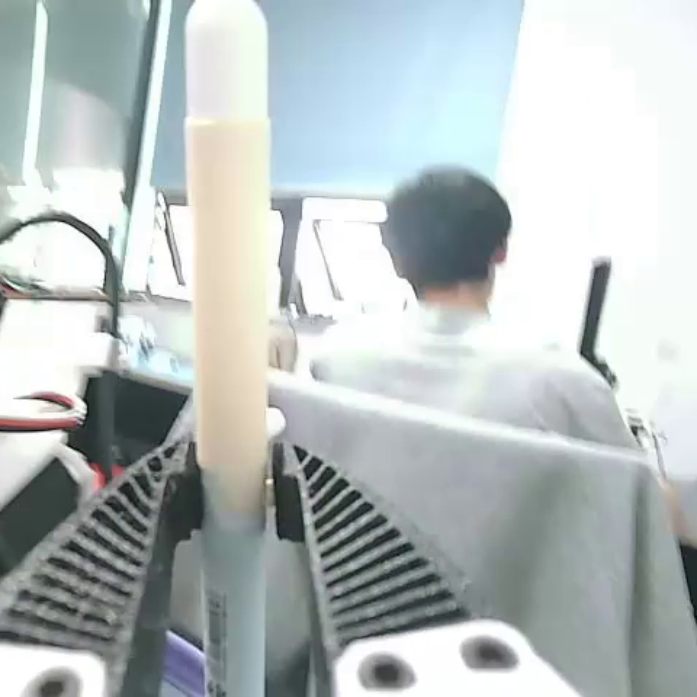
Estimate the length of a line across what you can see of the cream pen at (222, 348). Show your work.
True size ≈ 1.3 cm
Endpoints: (195, 348), (267, 348)
Apparent size = 267 - 195 = 72 px
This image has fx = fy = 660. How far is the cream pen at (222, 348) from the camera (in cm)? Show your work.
Depth = focal length · true size / apparent size = 660 · 1.3 / 72 = 11.9 cm
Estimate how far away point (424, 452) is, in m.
0.640
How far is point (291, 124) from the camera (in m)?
2.586
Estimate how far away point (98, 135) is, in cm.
287.9
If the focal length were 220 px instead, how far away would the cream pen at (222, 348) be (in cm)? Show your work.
Depth = focal length · true size / apparent size = 220 · 1.3 / 72 = 4.0 cm
